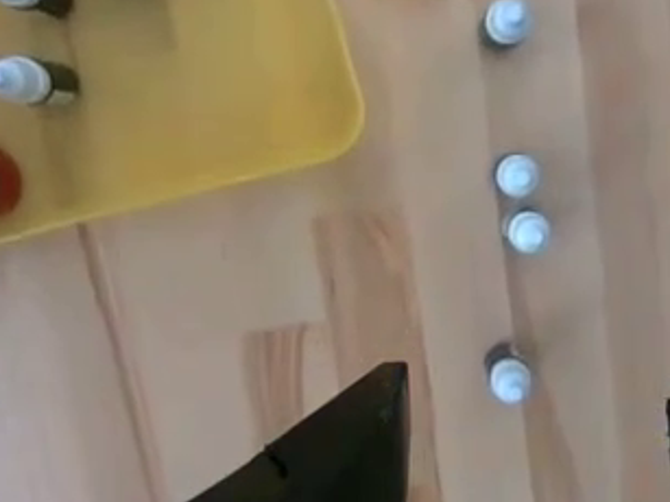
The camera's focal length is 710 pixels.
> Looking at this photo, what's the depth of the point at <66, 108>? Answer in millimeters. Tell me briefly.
The range from the camera to the point at <66, 108> is 343 mm.
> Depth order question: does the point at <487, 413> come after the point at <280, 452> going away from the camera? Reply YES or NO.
YES.
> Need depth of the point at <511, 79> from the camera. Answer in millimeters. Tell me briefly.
In this image, the depth of the point at <511, 79> is roughly 318 mm.
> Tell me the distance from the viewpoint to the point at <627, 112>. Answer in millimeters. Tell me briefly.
The point at <627, 112> lies at roughly 314 mm from the camera.
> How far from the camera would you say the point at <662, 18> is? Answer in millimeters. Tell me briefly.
The point at <662, 18> appears at a camera distance of 306 mm.
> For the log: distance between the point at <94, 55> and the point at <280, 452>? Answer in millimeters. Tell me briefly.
Between the point at <94, 55> and the point at <280, 452>, the distance is 298 mm.
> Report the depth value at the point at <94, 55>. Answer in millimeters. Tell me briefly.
In camera coordinates, the point at <94, 55> has a depth of 338 mm.
